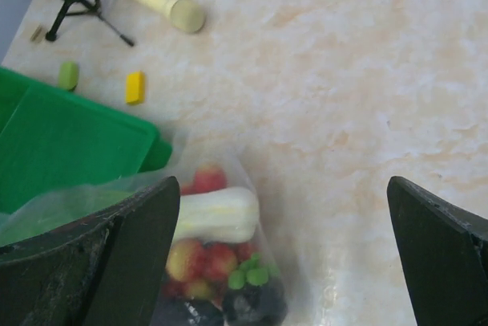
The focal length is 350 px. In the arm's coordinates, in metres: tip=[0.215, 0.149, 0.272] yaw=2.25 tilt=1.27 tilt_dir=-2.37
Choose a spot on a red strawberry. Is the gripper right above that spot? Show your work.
Red strawberry: pixel (223, 261)
Going straight down, the gripper lands at: (355, 241)
Offset right in the image ≈ -0.121 m
Offset up in the image ≈ -0.022 m
Image right, in the arm's axes = (cos(yaw), sin(yaw)) = (cos(2.25), sin(2.25)) = (-0.628, 0.778)
Image up, in the arm's axes = (-sin(yaw), cos(yaw)) = (-0.778, -0.628)
Move = offset right × image right + offset up × image up = -0.121 × (-0.628, 0.778) + (-0.022) × (-0.778, -0.628) = (0.093, -0.080) m
Target = tip + move = (0.215, 0.149) + (0.093, -0.080) = (0.308, 0.069) m
Distance to move = √(0.093² + (-0.080)²) = 0.123 m
Lined up (within 0.02 m)? 0.123 ≥ 0.02, so no
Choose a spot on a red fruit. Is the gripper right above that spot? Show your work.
Red fruit: pixel (185, 263)
Going straight down, the gripper lands at: (355, 241)
Offset right in the image ≈ -0.152 m
Offset up in the image ≈ -0.025 m
Image right, in the arm's axes = (cos(yaw), sin(yaw)) = (cos(2.25), sin(2.25)) = (-0.628, 0.778)
Image up, in the arm's axes = (-sin(yaw), cos(yaw)) = (-0.778, -0.628)
Move = offset right × image right + offset up × image up = -0.152 × (-0.628, 0.778) + (-0.025) × (-0.778, -0.628) = (0.115, -0.103) m
Target = tip + move = (0.215, 0.149) + (0.115, -0.103) = (0.330, 0.046) m
Distance to move = √(0.115² + (-0.103)²) = 0.154 m
Lined up (within 0.02 m)? 0.154 ≥ 0.02, so no
